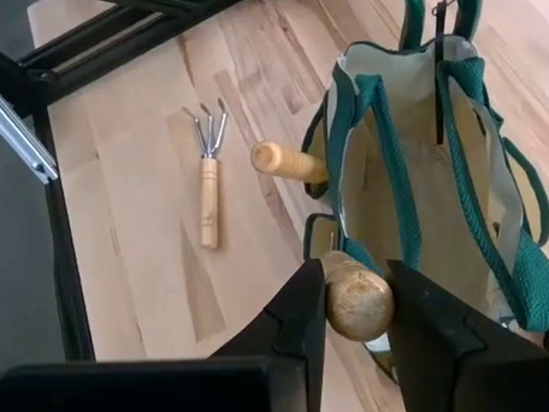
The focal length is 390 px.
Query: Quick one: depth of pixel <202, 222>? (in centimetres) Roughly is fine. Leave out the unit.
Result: 38
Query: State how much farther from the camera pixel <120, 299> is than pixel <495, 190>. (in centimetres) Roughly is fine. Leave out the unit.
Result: 21
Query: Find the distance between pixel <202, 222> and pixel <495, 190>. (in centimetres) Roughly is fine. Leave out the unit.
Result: 26
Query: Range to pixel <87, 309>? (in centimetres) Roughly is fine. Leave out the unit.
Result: 42
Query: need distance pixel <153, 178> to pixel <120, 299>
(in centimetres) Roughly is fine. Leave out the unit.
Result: 13
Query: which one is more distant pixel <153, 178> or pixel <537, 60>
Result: pixel <153, 178>
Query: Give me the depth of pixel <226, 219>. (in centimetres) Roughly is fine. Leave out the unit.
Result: 40
